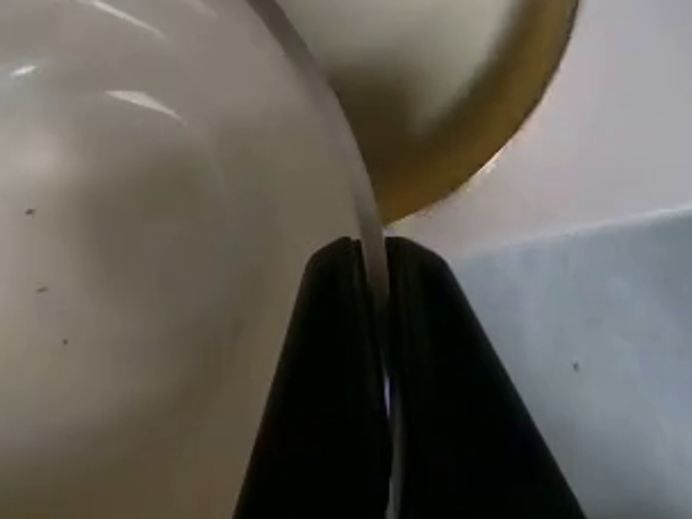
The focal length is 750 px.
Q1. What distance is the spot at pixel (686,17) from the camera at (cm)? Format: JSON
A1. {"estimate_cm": 20.2}

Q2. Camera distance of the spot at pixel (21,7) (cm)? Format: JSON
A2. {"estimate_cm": 16.3}

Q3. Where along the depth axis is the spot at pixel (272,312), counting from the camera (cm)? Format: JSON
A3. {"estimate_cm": 16.8}

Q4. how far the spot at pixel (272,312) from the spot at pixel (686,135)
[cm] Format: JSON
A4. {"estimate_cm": 12.2}

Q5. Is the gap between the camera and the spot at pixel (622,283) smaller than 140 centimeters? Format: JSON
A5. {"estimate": true}

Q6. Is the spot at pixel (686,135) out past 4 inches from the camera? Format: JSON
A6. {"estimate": true}

